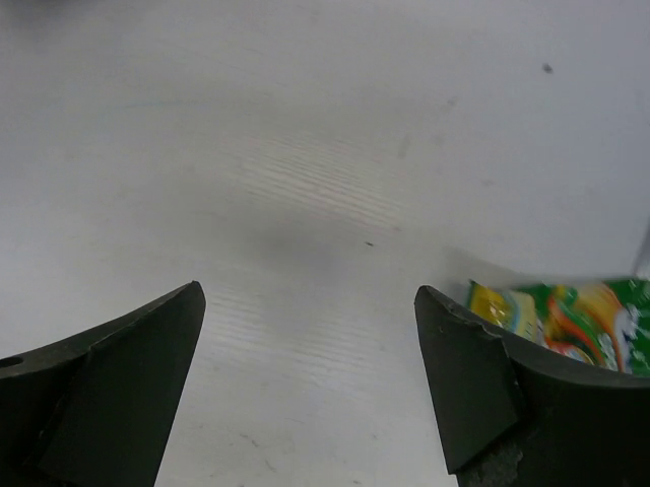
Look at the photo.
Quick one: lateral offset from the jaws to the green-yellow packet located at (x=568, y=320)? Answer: Right by 174 mm
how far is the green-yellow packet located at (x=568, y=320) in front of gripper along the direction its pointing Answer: Roughly 54 mm
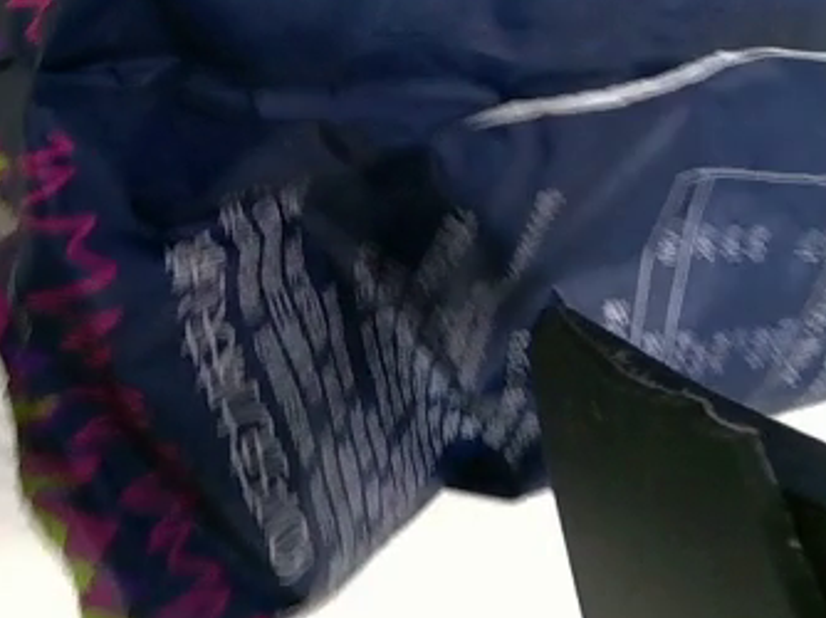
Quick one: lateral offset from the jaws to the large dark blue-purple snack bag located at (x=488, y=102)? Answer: Right by 30 mm
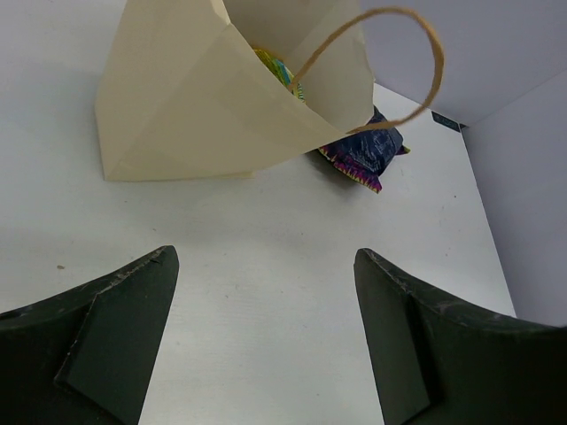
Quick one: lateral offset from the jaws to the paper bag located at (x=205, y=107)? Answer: Left by 54 mm
